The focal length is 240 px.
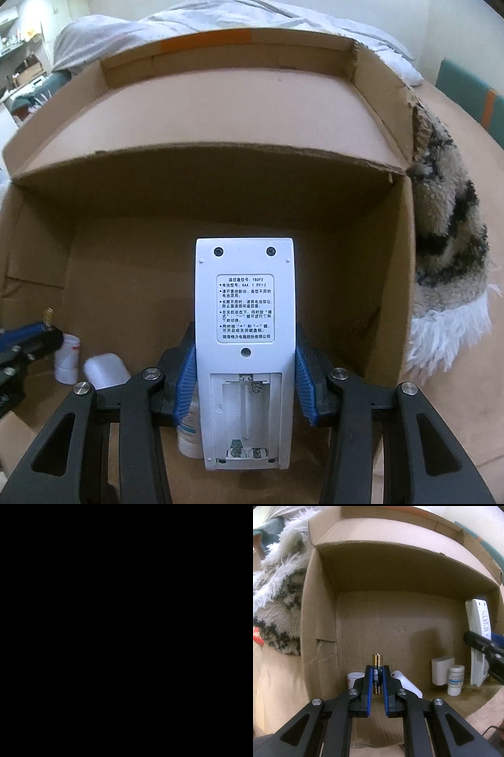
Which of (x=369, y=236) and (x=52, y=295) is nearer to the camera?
(x=369, y=236)

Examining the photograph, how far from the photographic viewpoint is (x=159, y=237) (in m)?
0.197

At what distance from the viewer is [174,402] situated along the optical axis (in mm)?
61

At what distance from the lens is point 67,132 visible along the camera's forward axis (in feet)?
0.440

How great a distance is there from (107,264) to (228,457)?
0.192m

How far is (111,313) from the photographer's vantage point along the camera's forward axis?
0.186 metres

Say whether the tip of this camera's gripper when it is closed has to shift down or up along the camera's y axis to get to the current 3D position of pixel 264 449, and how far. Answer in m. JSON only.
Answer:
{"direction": "down", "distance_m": 0.046}

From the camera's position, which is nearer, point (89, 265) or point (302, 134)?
point (302, 134)

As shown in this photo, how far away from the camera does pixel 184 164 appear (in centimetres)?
11.0

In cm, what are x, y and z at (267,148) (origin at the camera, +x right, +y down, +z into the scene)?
(0.7, -4.3, 9.4)

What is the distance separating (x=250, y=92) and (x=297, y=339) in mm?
149

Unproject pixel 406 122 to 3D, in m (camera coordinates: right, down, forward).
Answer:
(0.076, -0.065, 0.086)

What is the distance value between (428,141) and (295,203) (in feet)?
0.281

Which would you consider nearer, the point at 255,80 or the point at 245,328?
the point at 245,328

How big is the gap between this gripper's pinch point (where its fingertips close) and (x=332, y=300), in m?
0.080

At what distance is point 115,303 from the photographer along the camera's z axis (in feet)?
0.615

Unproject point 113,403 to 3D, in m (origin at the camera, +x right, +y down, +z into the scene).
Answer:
(-0.046, 0.049, 0.057)

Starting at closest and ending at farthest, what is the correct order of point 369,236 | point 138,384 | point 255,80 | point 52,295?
point 138,384
point 369,236
point 255,80
point 52,295

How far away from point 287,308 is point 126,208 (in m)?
0.158

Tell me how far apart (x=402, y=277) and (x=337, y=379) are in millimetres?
49

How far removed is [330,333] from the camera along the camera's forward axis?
0.167 meters

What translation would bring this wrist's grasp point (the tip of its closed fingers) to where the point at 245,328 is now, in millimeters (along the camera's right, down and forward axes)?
(-1, -13, -31)

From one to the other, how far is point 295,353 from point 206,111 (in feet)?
0.429

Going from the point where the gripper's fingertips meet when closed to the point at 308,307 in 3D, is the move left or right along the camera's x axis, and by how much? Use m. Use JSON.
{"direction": "right", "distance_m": 0.045}

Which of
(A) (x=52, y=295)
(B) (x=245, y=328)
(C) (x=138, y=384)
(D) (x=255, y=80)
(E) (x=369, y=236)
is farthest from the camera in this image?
(A) (x=52, y=295)

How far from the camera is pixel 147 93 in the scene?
6.04 inches

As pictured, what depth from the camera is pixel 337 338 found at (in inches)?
6.32
